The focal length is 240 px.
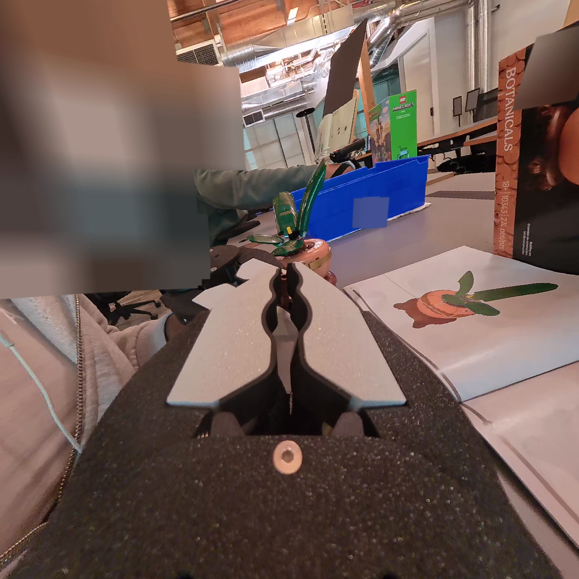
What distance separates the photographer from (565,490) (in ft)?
0.352

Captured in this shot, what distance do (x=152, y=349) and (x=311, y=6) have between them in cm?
585.2

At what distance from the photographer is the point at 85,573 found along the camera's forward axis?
3.6 centimetres

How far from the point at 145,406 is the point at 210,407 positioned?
0.65 inches

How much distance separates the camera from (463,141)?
204.5 centimetres

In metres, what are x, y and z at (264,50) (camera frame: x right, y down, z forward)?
(-0.391, -3.714, 3.775)

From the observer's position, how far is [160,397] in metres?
0.064

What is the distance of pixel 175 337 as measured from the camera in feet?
0.268

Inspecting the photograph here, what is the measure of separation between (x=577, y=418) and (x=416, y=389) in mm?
139

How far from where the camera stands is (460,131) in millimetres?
1893

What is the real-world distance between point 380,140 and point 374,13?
475.5cm

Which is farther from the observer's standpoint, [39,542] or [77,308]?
[77,308]

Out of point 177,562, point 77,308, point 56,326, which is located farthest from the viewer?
point 77,308

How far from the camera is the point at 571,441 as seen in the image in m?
0.121

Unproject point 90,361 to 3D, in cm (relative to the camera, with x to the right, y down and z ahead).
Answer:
(-17.0, 6.1, 20.7)

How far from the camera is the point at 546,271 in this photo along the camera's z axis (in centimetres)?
23.8

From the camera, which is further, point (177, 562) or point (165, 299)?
point (165, 299)
